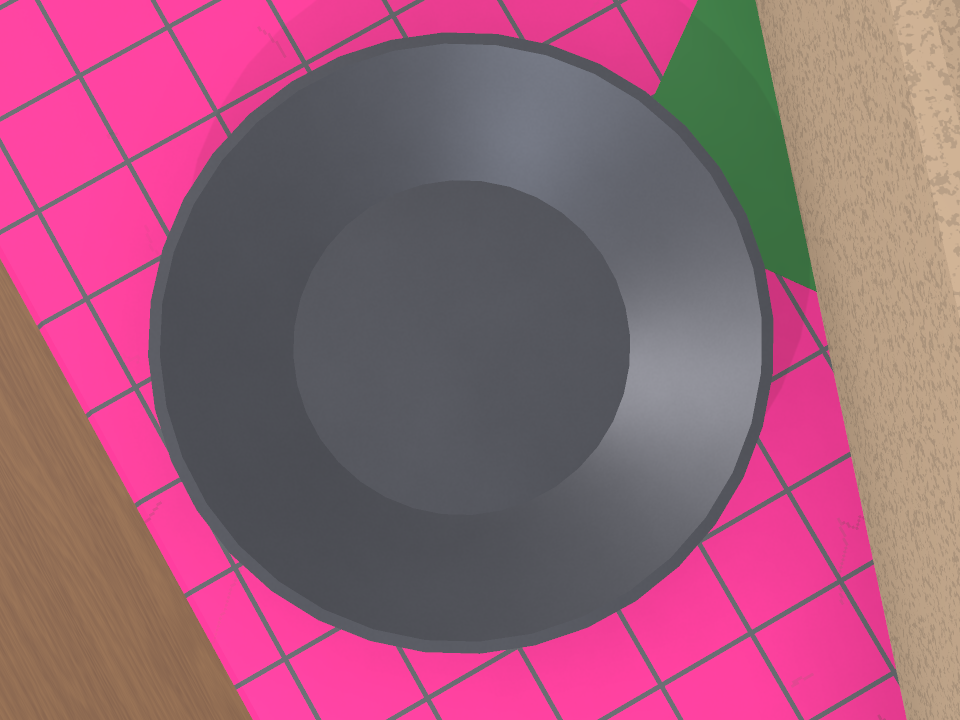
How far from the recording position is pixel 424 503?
0.454m

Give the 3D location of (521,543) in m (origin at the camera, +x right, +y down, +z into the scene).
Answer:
(0.011, 0.048, 0.448)

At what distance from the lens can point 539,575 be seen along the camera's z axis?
1.448 feet

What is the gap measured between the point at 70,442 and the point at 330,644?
783 mm

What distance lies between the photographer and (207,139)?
1.535 ft

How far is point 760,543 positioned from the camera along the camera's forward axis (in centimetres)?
45.7

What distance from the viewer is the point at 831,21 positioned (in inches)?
15.63

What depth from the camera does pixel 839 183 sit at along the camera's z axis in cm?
41.8

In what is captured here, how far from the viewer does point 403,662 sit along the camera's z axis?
454 mm

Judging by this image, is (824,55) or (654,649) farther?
(654,649)

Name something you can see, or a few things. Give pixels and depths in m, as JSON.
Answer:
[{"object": "plate", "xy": [461, 343], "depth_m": 0.458}]

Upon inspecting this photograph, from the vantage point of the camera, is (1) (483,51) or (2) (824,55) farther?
(1) (483,51)

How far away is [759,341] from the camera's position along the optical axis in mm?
439

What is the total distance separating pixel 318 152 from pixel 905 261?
0.524 feet

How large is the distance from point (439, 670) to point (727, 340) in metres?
0.114

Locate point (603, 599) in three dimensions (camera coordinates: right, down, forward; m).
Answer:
(0.031, 0.060, 0.433)

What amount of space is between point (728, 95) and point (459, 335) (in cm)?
9.8
